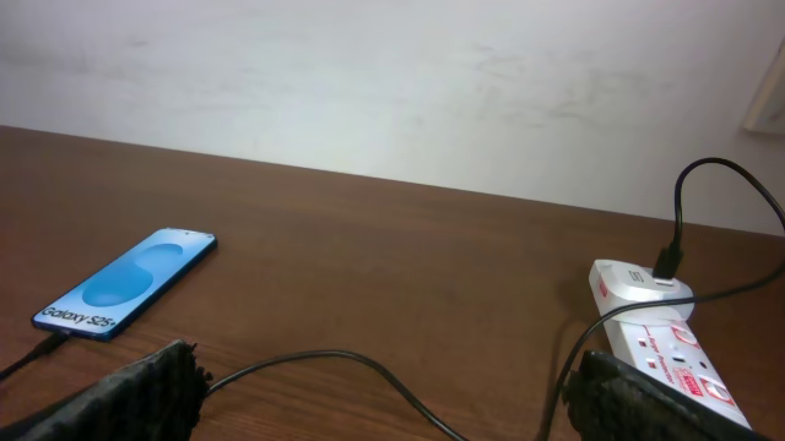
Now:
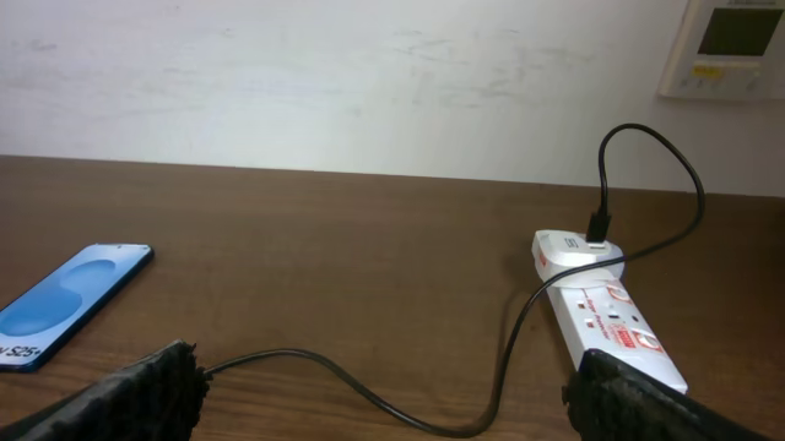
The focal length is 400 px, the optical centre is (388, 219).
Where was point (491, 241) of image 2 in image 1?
[546, 265]
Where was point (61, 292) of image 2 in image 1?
[136, 269]
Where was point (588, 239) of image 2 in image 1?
[654, 274]
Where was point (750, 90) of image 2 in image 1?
out of view
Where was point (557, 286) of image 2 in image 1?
[617, 319]
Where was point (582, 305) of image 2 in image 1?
[643, 343]
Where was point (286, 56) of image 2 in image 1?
[356, 65]
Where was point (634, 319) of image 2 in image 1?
[702, 365]
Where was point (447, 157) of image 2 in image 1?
[504, 175]
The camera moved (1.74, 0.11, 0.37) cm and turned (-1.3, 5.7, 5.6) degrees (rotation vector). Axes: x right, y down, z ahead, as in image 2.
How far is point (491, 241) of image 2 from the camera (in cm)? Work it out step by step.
Same point in image 1: (546, 265)
Lens distortion: small
With the camera's turn undone = (546, 265) rotated by (1.3, -5.7, -5.6) degrees = (505, 241)
Shift in x = 505 − 491 = 14 px
Pixels from centre = 505 − 388 = 117 px
Depth = (focal length × move right − pixels from centre × move ahead) / shift = (400 × 1.74 − 117 × 0.37) / 14 = (696 − 43.29) / 14 = 652.71 / 14 = 46.6 cm
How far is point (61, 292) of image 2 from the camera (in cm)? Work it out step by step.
Same point in image 1: (136, 269)
Lens distortion: small
With the camera's turn undone = (136, 269) rotated by (1.3, -5.7, -5.6) degrees = (84, 291)
Shift in x = 84 − 61 = 23 px
Pixels from centre = 84 − 388 = -304 px
Depth = (focal length × move right − pixels from centre × move ahead) / shift = (400 × 1.74 − (-304) × 0.37) / 23 = (696 − (-112.48)) / 23 = 808.48 / 23 = 35.2 cm
